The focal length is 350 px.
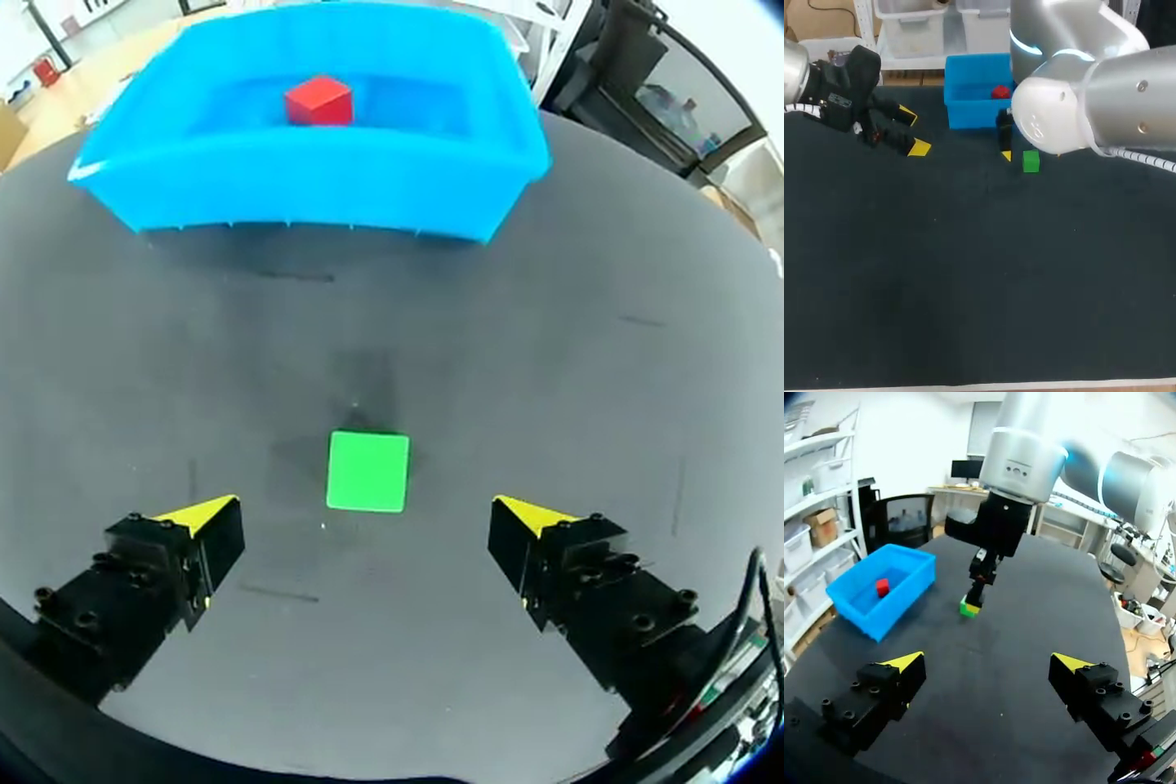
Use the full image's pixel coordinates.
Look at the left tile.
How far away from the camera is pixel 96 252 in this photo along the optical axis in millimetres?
149

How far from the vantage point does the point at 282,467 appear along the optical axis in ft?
0.485

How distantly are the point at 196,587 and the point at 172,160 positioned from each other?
6.03 inches

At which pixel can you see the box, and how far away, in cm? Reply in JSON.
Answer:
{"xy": [307, 163], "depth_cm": 11.2}

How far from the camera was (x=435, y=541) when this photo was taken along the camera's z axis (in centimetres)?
14.9

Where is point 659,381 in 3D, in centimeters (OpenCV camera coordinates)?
(16.5, -0.5, 16.7)

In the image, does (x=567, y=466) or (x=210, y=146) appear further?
(x=567, y=466)

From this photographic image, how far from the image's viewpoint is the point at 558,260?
0.555 ft

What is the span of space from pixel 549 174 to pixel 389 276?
0.138m

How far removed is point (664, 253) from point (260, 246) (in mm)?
270

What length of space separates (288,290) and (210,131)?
15.2 centimetres

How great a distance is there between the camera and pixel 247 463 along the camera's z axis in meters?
0.147

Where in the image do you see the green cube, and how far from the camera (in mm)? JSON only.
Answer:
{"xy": [366, 472], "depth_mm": 122}

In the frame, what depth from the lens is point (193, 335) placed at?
15.0 centimetres

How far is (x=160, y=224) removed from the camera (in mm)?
149

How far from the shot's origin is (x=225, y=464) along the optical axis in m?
0.146

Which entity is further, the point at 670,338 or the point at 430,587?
the point at 670,338

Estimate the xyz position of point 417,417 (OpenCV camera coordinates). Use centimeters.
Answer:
(1.1, 1.1, 15.4)

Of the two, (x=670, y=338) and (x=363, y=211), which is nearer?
(x=363, y=211)
